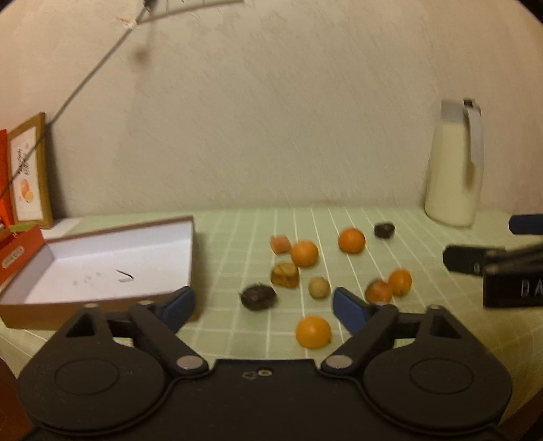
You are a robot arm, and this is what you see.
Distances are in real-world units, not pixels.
the point at 359,253–the point at 268,82 distance: 38.6 centimeters
the point at 359,253 camera range: 37.9 centimeters
sensor-to-point at 128,192 distance: 58.2 centimeters
foreground pick, the point at 136,287 vs the point at 193,377: the point at 193,377
distance from the point at 136,287 to the point at 232,215: 26.6 centimeters
distance from camera to the point at 268,82: 46.8 centimeters
the point at 232,215 depth estimate: 52.9 centimeters
lens-to-point at 286,98 distance: 48.2 centimeters
